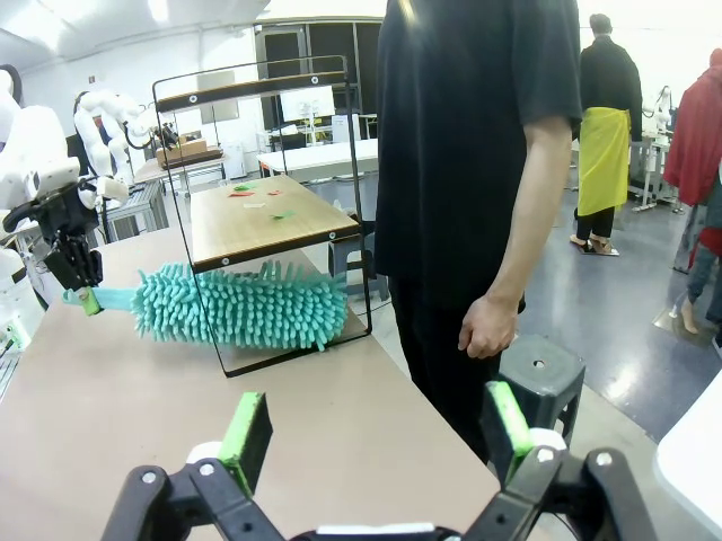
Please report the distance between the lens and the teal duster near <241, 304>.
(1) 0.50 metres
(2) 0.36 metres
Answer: (1) 0.50 metres
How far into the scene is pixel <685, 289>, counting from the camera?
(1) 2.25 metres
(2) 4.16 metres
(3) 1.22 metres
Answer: (1) 2.25 metres
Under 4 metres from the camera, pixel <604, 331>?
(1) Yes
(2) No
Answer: (1) Yes
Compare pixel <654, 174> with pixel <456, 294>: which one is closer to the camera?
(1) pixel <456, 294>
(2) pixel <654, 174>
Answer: (1) pixel <456, 294>
